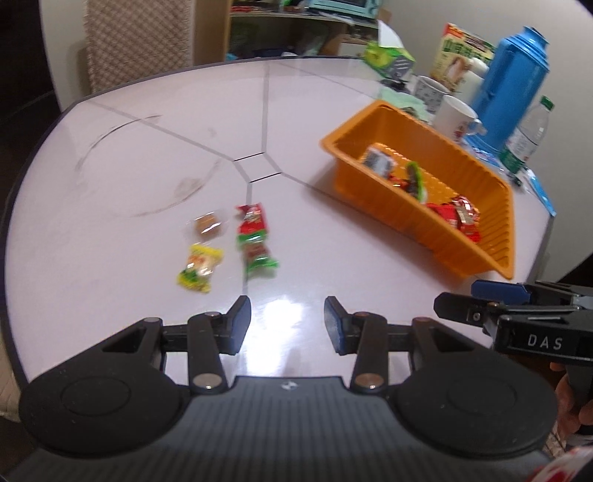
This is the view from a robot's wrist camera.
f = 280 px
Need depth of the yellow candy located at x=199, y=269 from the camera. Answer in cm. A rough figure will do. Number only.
24

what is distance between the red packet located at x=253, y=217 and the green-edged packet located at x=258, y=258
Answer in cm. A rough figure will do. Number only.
5

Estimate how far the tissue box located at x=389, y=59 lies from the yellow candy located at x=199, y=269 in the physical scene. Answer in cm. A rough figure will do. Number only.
74

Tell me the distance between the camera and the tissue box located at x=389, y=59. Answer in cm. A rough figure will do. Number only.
62

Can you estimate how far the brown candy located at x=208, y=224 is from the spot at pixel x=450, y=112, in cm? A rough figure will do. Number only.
51

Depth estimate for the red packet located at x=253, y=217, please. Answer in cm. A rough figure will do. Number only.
28

